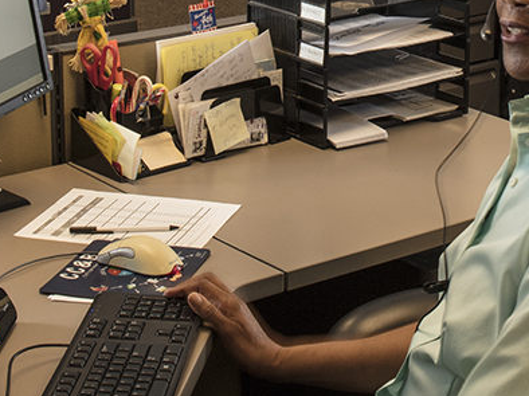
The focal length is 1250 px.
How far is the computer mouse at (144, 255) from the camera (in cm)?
176.0
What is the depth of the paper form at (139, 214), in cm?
196.2
